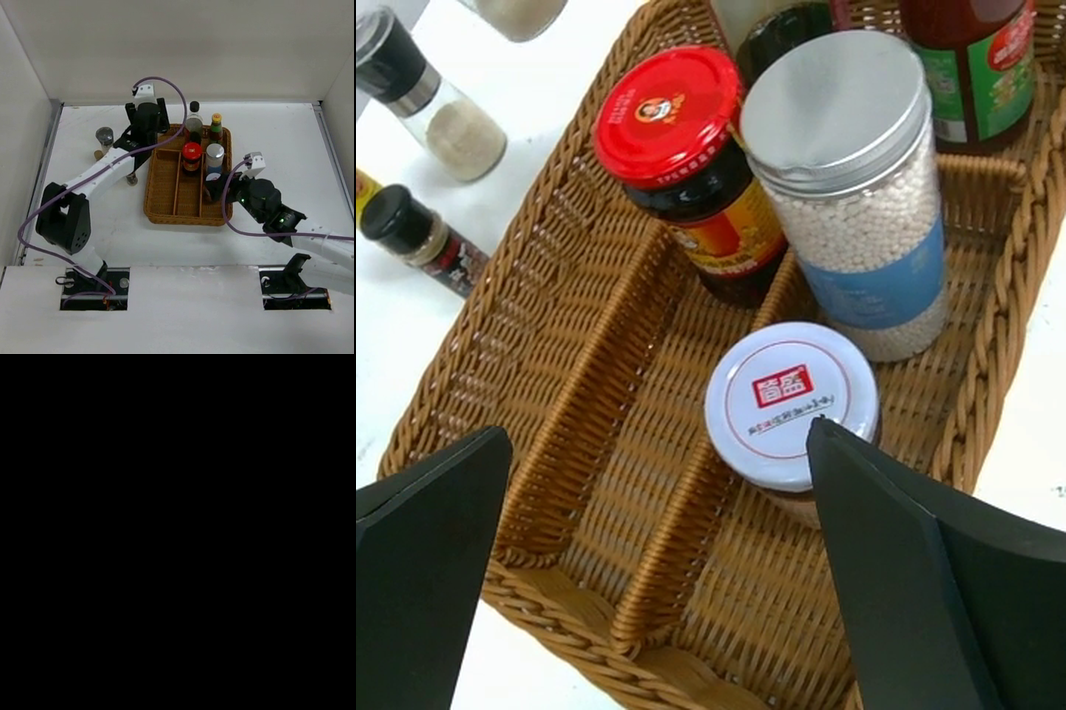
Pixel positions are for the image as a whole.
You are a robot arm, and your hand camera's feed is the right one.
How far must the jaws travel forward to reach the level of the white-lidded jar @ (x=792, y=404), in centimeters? To be level with the white-lidded jar @ (x=792, y=404), the gripper must still advance 3.8 cm.
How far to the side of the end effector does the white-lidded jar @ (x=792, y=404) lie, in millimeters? Measured left/right from the fingertips, the white-lidded jar @ (x=792, y=404) sits 46 mm right.
